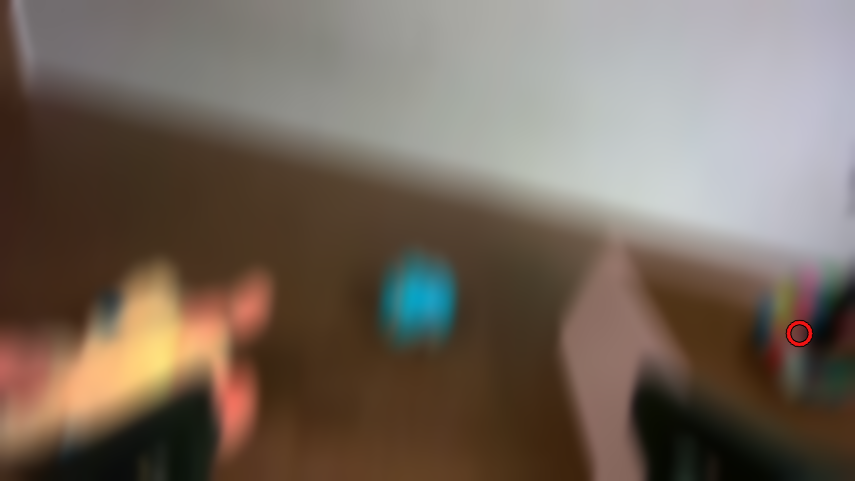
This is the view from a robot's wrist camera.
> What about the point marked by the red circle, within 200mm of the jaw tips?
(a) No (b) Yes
(a) No
